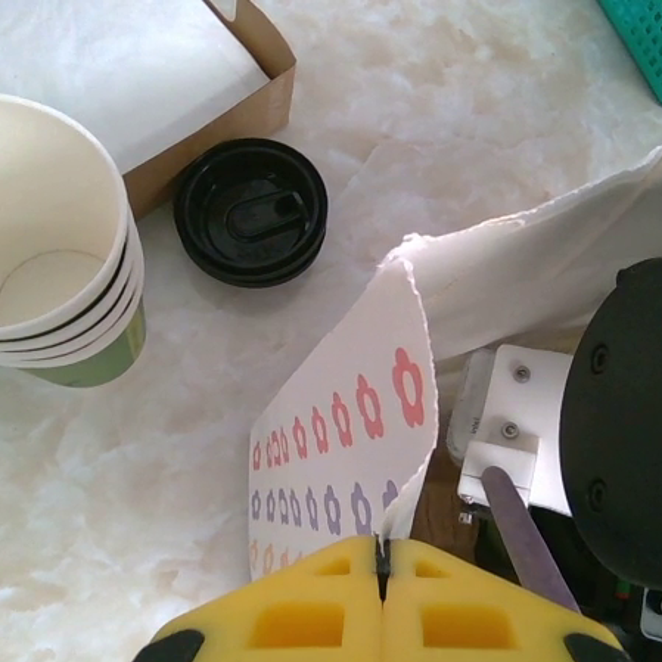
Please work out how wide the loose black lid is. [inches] I'd say 3.5 inches.
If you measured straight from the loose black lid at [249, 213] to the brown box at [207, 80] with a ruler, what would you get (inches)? roughly 3.5 inches
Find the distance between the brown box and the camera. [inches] Around 14.2 inches.
